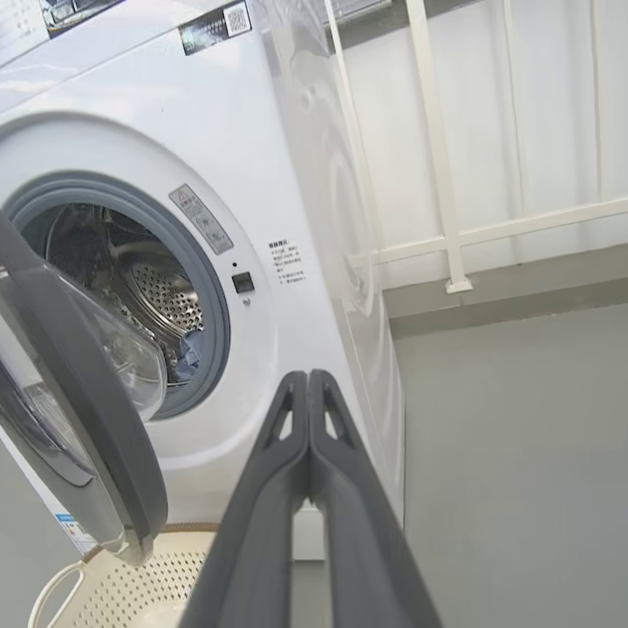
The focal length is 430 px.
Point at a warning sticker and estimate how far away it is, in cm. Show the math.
Position in the image: (184, 199)
Endpoints: (176, 188), (227, 250)
Size in the image = sqrt((227 - 176)^2 + (250 - 188)^2) = 80 px
Real size ≈ 8.0 cm
Distance = focal length * real size / size in the image = 430 * 8.0 / 80 = 43.0 cm
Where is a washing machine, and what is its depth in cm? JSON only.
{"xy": [91, 146], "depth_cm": 43.7}
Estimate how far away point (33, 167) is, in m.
0.46
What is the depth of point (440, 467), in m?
0.73
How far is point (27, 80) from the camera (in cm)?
42.4
